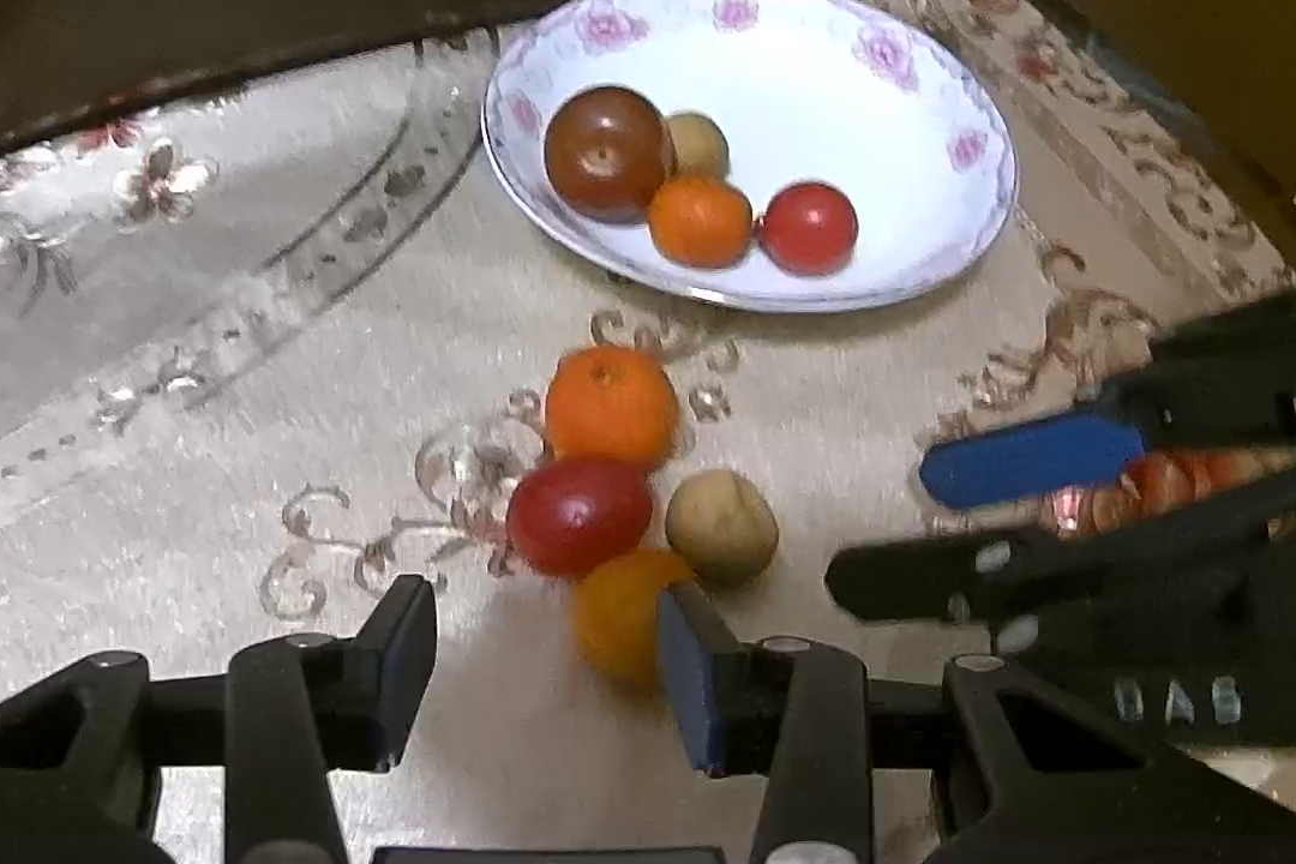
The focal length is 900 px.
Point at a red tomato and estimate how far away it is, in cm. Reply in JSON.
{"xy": [807, 228], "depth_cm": 25.5}
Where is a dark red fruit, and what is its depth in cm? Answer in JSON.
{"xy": [609, 154], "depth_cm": 26.2}
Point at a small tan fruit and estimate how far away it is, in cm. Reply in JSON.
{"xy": [702, 144], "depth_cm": 28.4}
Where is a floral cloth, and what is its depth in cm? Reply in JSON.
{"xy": [120, 340], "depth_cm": 27.0}
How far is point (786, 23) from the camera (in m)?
0.333
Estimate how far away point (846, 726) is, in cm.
8.2
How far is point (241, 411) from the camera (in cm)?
25.3
